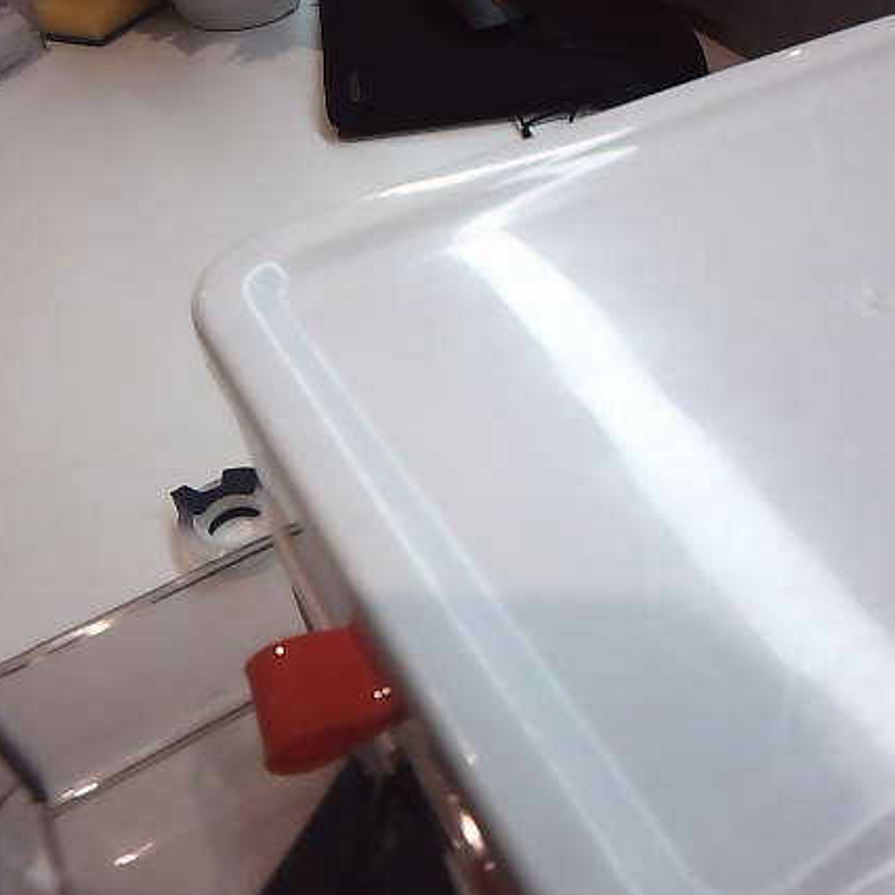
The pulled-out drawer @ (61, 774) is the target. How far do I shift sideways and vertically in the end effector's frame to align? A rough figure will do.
Left 142 millimetres and down 205 millimetres.
